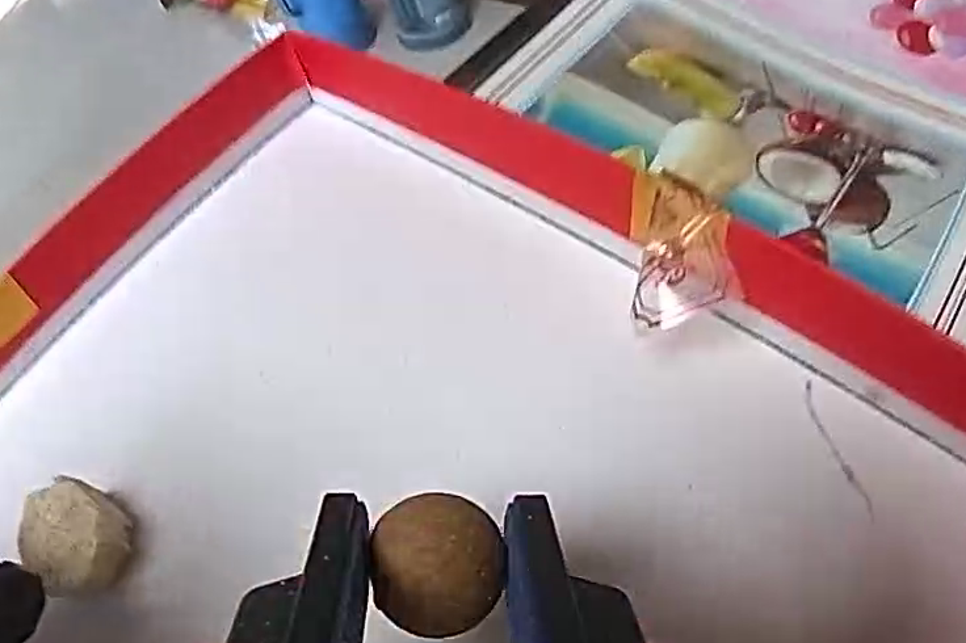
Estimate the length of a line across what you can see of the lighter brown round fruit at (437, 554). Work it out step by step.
Real size ≈ 2.2 cm
Endpoints: (437, 492), (437, 641)
Size in pixels = 641 - 492 = 149 px
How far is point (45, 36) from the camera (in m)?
2.340
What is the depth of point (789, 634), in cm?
13.4
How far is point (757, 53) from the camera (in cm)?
23.6
